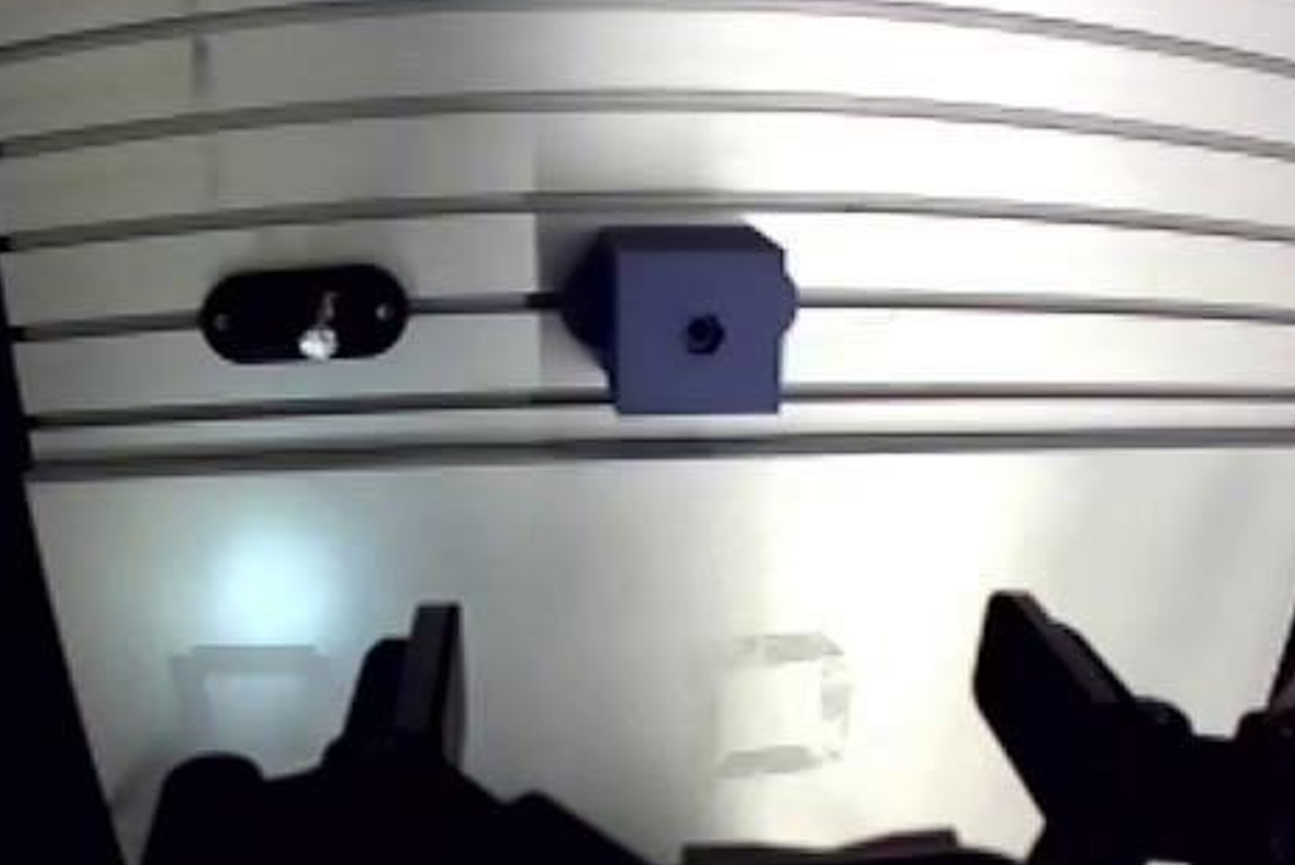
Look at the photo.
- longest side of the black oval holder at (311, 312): 10.5 centimetres
